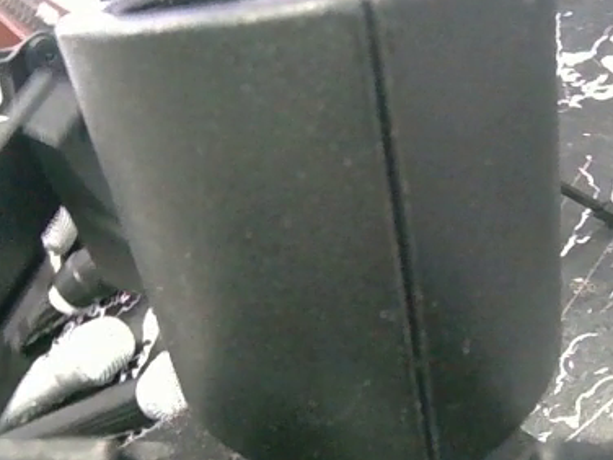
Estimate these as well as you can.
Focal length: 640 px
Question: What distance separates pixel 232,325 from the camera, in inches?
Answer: approximately 3.0 inches

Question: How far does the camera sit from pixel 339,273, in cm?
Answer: approximately 7.0 centimetres

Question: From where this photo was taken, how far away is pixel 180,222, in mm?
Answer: approximately 74 millimetres

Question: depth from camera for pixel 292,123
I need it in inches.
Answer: approximately 2.6 inches

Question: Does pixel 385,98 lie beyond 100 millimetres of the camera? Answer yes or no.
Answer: no

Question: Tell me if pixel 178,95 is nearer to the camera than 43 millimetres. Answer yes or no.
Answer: no

